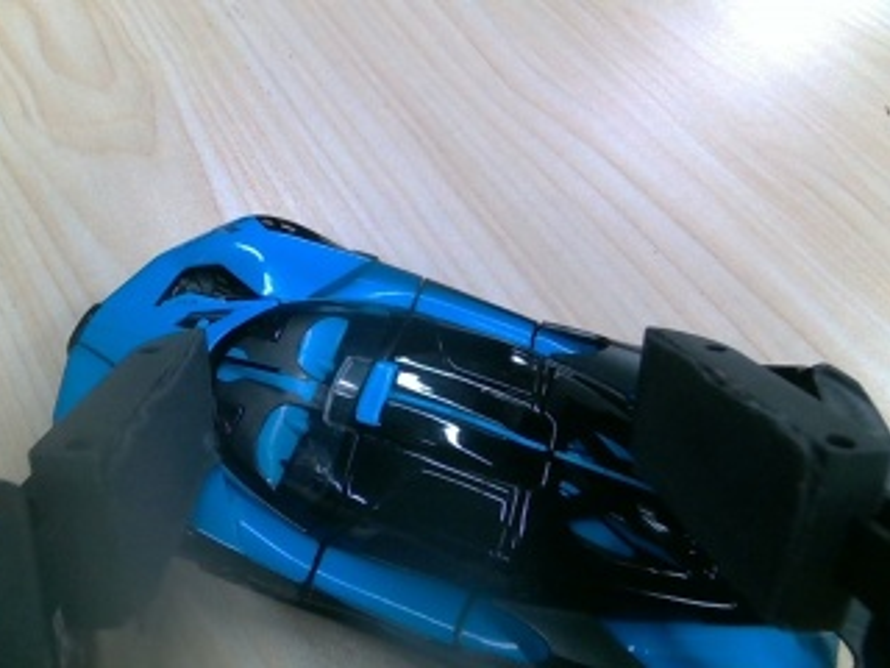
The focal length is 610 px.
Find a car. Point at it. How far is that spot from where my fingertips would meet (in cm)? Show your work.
Where the fingertips would meet: at (416, 368), depth ~ 11.2 cm
Car: at (424, 496), depth ~ 9.7 cm
Ahead = object depth - fingertip depth = 9.7 - 11.2 = -1.5 cm
Right of the fingertips ~ 0.0 cm
Down from the fingertips ~ 2.0 cm
Distance = sqrt(ahead**2 + right**2 + down**2) = sqrt((-1.5)**2 + 0.0**2 + 2.0**2) = 2.5 cm
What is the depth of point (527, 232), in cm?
16.1
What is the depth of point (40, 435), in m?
0.126
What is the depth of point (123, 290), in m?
0.122
